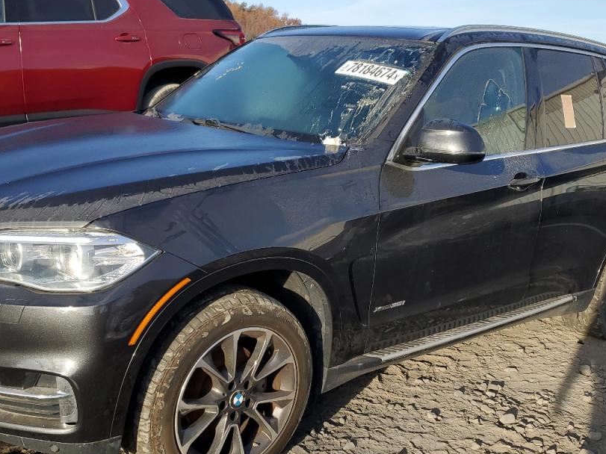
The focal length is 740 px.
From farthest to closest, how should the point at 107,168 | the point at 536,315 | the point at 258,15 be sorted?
the point at 258,15 > the point at 536,315 > the point at 107,168

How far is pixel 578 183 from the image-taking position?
13.2ft

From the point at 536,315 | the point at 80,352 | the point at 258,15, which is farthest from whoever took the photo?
the point at 258,15

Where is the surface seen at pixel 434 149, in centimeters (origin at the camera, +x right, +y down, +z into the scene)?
(53, -31, 307)

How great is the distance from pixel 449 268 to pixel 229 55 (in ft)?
6.25

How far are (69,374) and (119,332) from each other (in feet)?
0.67

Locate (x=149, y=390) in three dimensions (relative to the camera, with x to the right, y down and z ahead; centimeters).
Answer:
(-52, 56, 250)

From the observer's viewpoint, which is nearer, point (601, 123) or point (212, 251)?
point (212, 251)

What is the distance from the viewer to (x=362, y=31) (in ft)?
12.7

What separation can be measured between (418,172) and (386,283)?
1.64 ft

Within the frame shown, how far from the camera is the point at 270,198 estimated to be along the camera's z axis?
2736 millimetres

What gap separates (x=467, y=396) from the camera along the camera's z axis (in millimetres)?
3863

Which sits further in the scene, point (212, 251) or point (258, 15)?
point (258, 15)

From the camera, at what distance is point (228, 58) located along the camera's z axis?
434 centimetres

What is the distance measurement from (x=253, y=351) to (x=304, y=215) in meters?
0.55

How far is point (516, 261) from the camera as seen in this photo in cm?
372

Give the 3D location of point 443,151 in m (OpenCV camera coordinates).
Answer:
(0.57, -0.30, 3.06)

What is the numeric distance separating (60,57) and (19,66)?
349 millimetres

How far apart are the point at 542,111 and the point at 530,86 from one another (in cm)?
15

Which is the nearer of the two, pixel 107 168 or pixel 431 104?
pixel 107 168

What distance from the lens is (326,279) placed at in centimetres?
289

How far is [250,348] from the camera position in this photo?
2829 millimetres

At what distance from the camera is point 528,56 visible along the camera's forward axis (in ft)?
12.9
